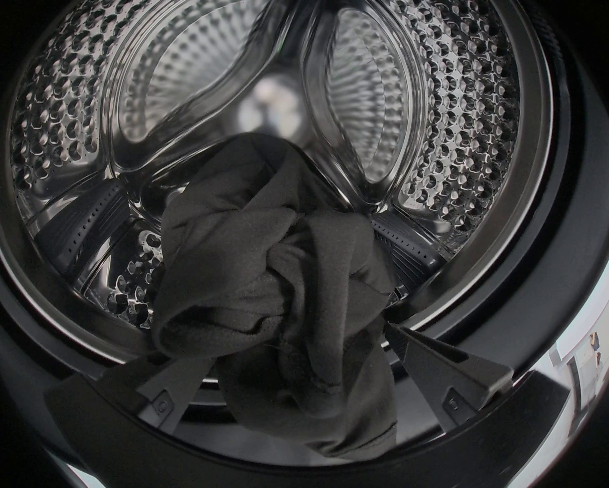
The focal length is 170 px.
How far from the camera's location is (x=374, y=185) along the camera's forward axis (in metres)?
0.281

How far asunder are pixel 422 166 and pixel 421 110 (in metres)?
0.093

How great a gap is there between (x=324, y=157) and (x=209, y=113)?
163mm

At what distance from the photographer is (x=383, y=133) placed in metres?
0.226

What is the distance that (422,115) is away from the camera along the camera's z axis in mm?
185

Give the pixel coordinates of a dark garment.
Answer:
[279, 285]

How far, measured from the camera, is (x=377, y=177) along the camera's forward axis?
27.3cm

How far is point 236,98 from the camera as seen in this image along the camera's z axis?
13.8cm

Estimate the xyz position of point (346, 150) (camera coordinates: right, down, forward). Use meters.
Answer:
(0.067, -0.142, 0.230)

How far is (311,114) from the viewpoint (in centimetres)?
17.6

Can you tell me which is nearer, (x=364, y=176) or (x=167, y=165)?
(x=167, y=165)

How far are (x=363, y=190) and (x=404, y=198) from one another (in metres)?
0.081

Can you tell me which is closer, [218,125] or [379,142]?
[218,125]

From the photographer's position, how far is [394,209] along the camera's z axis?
11.09 inches

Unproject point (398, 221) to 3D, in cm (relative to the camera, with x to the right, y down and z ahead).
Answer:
(15.8, -3.6, 25.0)

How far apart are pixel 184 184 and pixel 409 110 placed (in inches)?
14.40

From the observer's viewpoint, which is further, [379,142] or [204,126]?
[379,142]

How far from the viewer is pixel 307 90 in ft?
0.501
